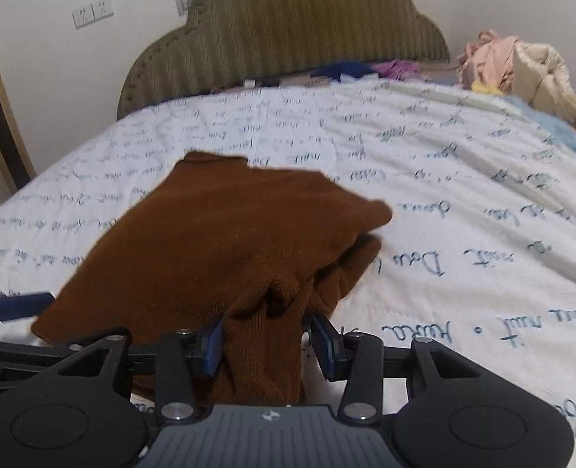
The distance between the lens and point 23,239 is 32.0 centimeters.
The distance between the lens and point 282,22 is 122.5 centimeters.
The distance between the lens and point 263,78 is 132.6 centimeters.
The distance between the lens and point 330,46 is 139.3 centimeters.
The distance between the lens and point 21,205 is 38.9 centimeters.
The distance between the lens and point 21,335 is 18.8 centimeters.
